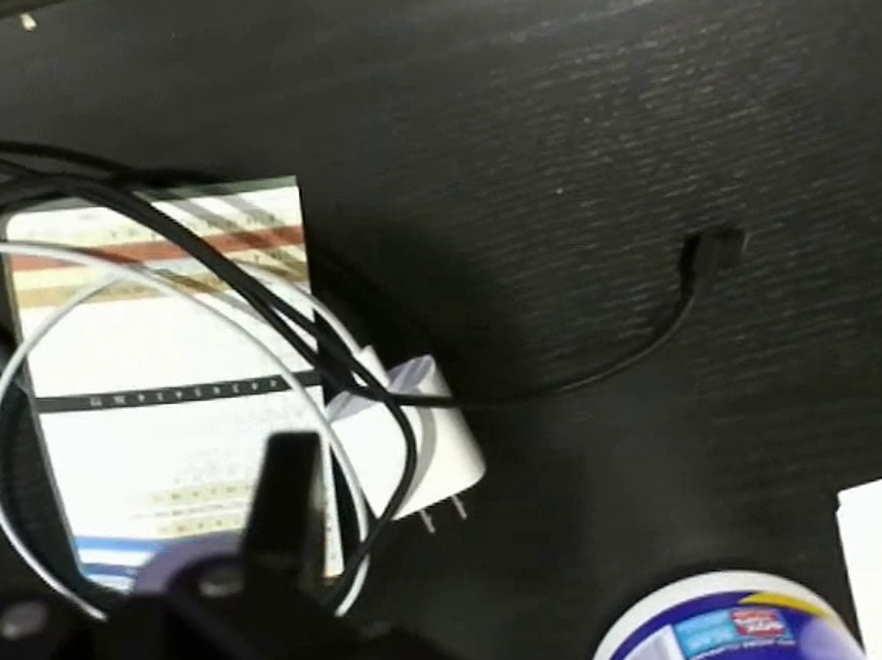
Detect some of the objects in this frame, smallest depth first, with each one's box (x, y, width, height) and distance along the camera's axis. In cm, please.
1. white power adapter: [328, 349, 157, 169]; 38.4 cm
2. black cable connector: [681, 226, 67, 54]; 38.5 cm

